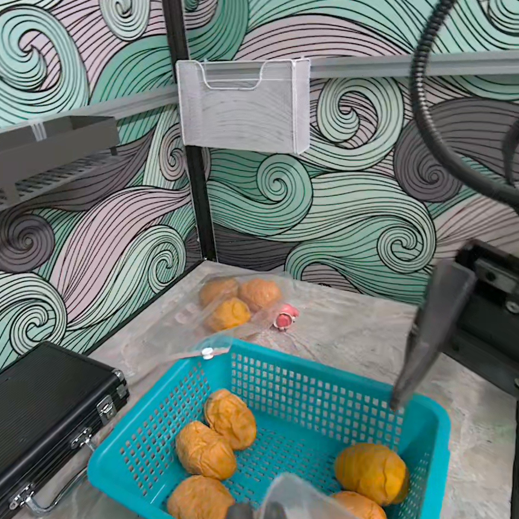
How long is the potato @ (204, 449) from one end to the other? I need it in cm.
I'd put the potato @ (204, 449) at 8.7 cm.
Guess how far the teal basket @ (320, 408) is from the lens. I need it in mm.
Around 558 mm.
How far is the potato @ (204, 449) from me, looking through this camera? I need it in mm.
About 525 mm from the camera.
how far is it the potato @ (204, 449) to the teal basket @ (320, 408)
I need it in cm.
16.4 cm or so.
